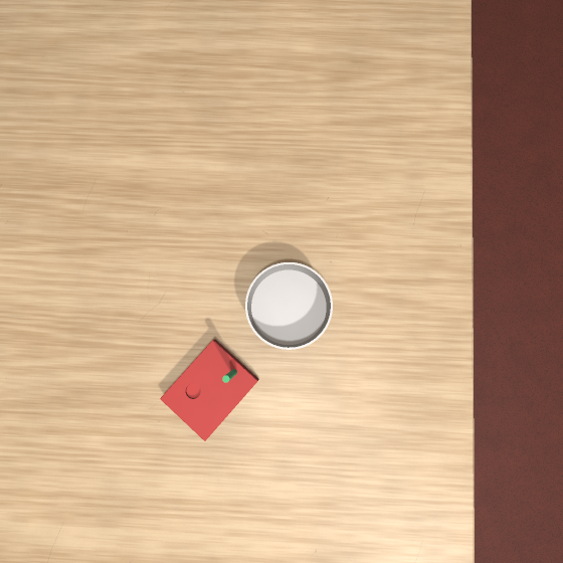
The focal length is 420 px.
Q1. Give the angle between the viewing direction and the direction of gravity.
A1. 6°.

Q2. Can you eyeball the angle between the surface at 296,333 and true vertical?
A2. 90°.

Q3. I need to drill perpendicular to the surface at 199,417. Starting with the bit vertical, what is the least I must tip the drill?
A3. 0°.

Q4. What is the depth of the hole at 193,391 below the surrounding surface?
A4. 4 mm.

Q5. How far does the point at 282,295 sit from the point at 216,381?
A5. 90 mm.

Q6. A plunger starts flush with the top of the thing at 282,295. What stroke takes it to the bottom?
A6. 25 mm.

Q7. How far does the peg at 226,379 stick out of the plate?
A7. 47 mm.

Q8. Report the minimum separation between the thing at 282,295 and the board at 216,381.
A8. 29 mm.

